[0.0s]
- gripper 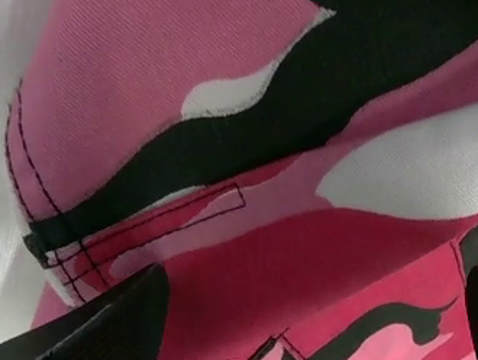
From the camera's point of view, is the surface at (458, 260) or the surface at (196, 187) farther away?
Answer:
The surface at (458, 260) is more distant.
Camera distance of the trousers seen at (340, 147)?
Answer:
Maybe 14 cm.
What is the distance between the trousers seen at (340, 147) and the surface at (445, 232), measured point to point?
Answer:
They're about 4 cm apart.
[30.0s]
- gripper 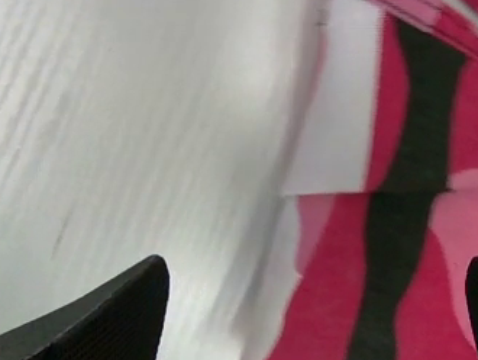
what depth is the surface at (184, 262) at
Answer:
22 cm or so.
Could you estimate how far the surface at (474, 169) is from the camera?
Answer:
I'd say 19 cm.
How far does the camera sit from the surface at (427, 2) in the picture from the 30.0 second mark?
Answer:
It's 18 cm away.
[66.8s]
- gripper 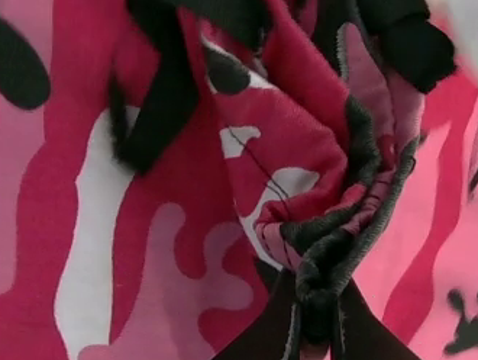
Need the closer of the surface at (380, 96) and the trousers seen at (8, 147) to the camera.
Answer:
The surface at (380, 96), I think.
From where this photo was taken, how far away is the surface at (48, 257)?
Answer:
Around 25 cm.
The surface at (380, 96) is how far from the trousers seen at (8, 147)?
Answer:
Approximately 16 cm.
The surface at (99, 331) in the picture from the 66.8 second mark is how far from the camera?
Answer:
It's about 26 cm away.
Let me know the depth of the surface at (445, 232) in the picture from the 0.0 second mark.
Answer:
14 cm or so.
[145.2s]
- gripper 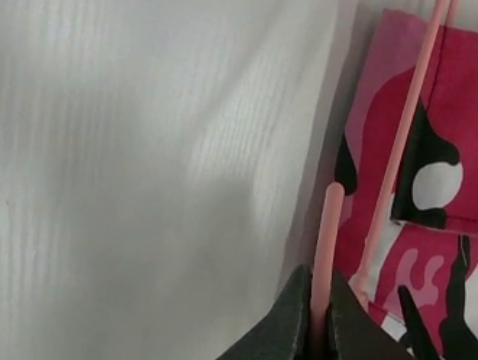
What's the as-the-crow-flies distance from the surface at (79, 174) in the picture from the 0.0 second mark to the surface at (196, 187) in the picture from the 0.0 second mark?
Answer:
3 cm or so.
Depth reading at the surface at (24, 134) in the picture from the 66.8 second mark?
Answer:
The depth is 24 cm.
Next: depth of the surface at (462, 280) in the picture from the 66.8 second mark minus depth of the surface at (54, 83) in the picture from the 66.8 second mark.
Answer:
The surface at (462, 280) in the picture from the 66.8 second mark is farther by 10 cm.
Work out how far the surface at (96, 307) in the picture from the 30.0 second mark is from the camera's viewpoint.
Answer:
Its depth is about 11 cm.
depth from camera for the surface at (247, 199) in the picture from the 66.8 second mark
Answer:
Approximately 16 cm.
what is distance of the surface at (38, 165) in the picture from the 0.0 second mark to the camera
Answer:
Somewhere near 14 cm.
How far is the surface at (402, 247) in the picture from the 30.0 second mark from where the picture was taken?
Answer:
Estimated at 20 cm.
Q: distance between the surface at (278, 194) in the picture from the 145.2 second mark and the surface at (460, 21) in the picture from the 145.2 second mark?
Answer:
Around 14 cm.
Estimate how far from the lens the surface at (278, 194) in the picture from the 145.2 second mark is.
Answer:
That's 30 cm.
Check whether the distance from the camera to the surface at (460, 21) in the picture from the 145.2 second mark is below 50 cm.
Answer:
Yes.
